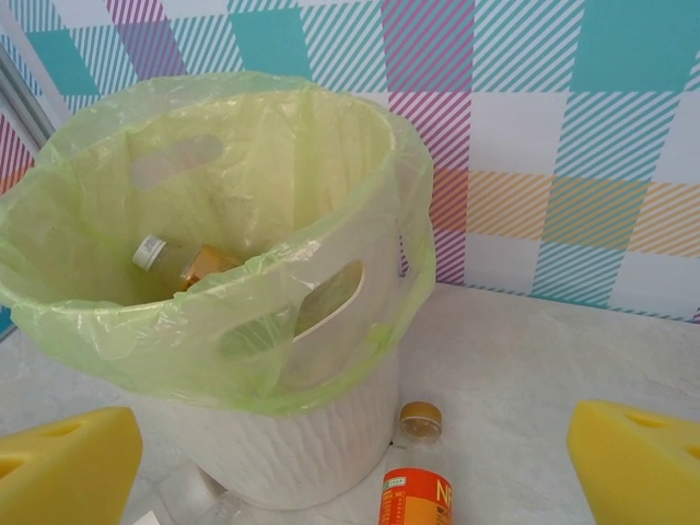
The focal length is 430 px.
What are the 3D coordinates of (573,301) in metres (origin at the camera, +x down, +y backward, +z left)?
(0.047, -0.541, -0.290)

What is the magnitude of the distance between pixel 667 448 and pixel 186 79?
39.8 cm

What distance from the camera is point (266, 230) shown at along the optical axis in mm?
456

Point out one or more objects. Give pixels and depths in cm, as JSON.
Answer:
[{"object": "orange-labelled bottle", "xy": [416, 498], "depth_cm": 33.4}]

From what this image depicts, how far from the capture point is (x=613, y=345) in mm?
475

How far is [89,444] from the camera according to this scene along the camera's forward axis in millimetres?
76

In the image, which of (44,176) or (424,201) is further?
(44,176)

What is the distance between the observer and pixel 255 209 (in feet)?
1.46

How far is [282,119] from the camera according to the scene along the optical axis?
38.4 cm

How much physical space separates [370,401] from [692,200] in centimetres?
37.0

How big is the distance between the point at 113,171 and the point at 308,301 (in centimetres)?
23.5

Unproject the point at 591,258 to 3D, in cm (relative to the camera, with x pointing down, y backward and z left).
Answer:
(-0.6, -49.4, -28.5)

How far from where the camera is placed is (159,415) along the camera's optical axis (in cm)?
26.7

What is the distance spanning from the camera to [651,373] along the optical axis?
443 mm

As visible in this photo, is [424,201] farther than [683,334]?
No

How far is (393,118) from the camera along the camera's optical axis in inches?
11.45

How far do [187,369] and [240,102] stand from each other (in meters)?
0.26

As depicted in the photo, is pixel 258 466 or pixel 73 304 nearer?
pixel 73 304
